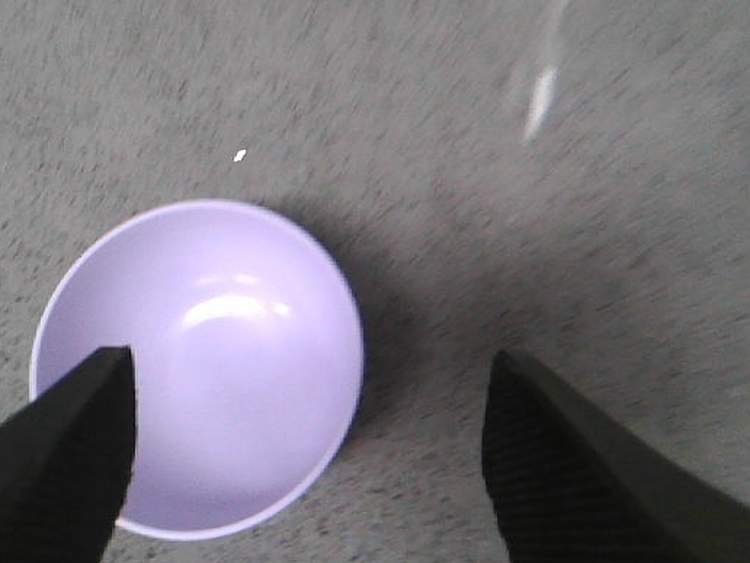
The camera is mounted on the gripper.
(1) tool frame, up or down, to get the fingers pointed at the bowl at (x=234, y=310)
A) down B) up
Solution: A) down
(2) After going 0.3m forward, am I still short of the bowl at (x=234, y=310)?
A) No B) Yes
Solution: A) No
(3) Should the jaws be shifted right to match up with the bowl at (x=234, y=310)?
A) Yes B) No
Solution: B) No
